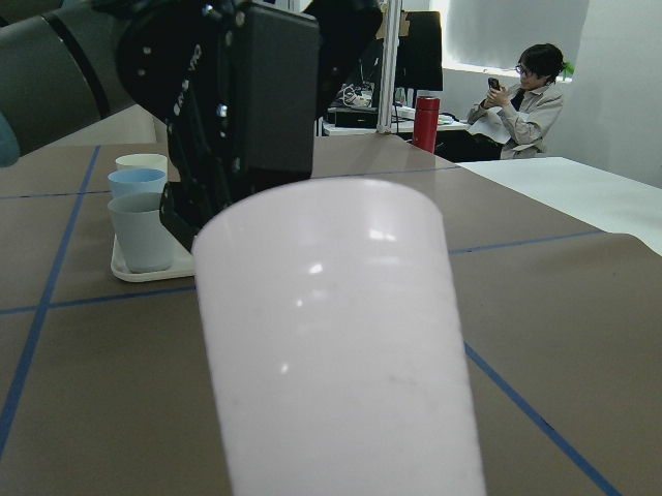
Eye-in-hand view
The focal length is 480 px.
Query: Could you estimate how far the spot at pixel (322, 382) is from the camera?
A: 5 in
B: 3 in
Result: A
Query: Could you estimate how far the spot at pixel (597, 183) is from the camera?
A: 86 in
B: 134 in
C: 56 in
D: 208 in
Result: C
Query: Could you estimate how far the spot at pixel (234, 257) is from the camera?
A: 5 in
B: 7 in
C: 4 in
D: 11 in
Result: A
Query: Could you estimate how far the spot at pixel (283, 217) is from the camera?
A: 5 in
B: 3 in
Result: A
